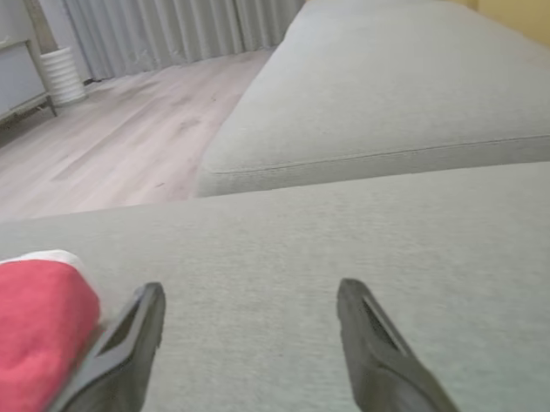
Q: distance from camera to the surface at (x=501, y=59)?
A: about 657 millimetres
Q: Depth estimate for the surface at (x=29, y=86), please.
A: about 2655 millimetres
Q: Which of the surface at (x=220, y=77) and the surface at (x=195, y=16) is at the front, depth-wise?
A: the surface at (x=220, y=77)
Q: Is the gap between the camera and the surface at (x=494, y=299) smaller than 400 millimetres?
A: yep
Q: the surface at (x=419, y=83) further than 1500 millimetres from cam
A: nope
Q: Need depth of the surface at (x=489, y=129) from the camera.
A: about 505 millimetres
